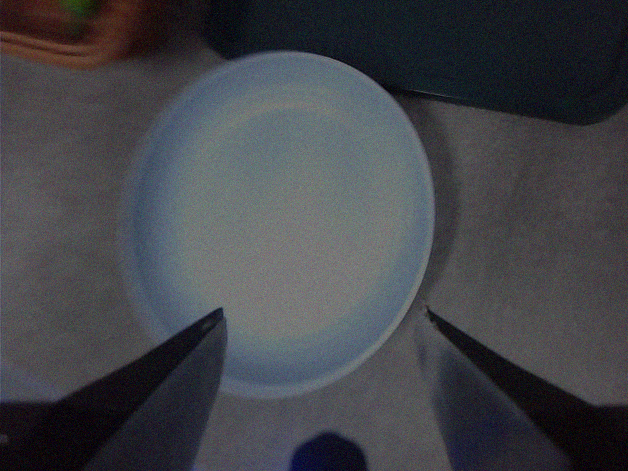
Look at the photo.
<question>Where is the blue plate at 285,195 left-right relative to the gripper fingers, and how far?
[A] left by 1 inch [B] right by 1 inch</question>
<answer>[A]</answer>
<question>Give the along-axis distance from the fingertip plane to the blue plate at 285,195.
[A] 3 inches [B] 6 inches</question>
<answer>[B]</answer>
